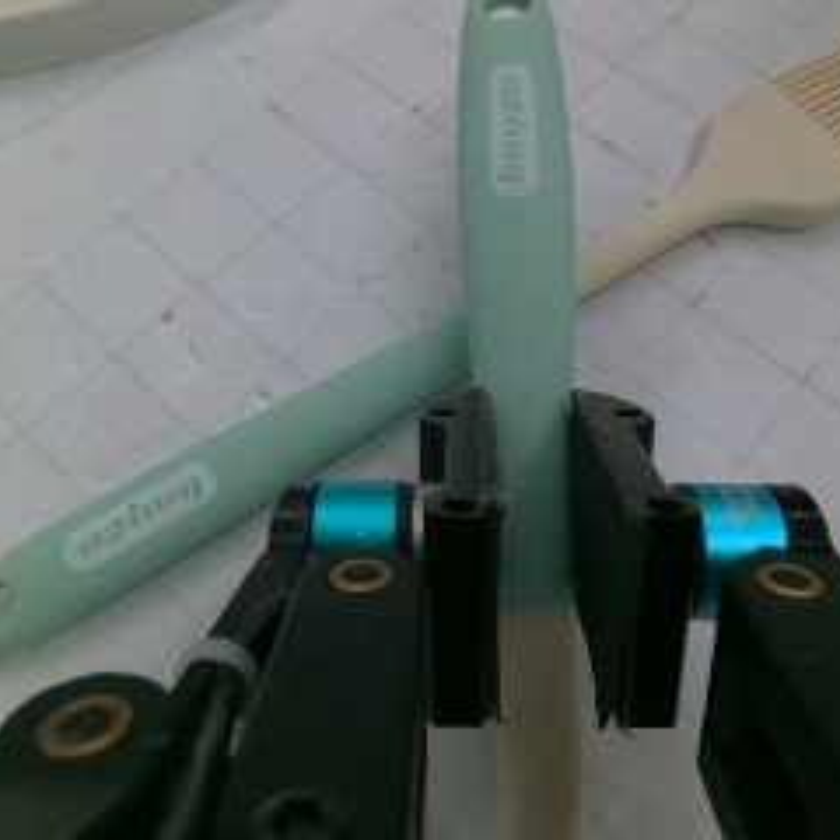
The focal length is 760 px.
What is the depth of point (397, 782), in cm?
4.6
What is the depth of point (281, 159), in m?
0.154
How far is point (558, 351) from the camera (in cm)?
9.4
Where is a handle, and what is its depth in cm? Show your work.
Position in the image: (131, 533)
Endpoints: (180, 452), (225, 527)
Apparent size = √((225 - 180)² + (527 - 452)²) = 87 px
Physical size ≈ 1.4 cm
Distance from the camera = focal length · physical size / apparent size = 760 · 1.4 / 87 = 12.2 cm
